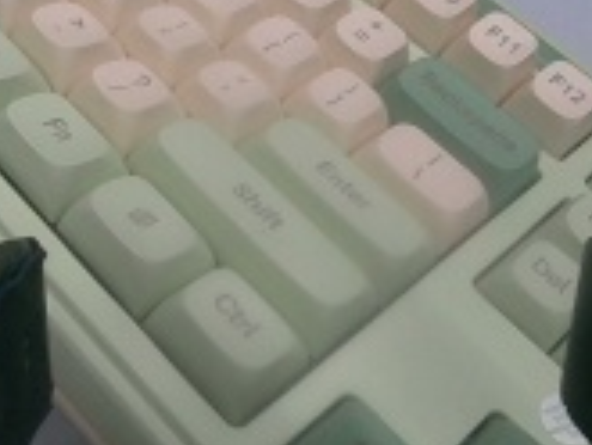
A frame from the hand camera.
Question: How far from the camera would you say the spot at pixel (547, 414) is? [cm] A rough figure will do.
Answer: 14 cm

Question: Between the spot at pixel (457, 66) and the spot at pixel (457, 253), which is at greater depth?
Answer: The spot at pixel (457, 66)

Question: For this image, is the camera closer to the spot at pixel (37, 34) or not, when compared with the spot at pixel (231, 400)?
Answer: No

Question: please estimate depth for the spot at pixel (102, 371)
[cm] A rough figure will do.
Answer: 12 cm

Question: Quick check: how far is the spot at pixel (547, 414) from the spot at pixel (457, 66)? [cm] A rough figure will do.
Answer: 9 cm

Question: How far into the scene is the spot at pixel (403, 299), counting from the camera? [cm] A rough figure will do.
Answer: 14 cm

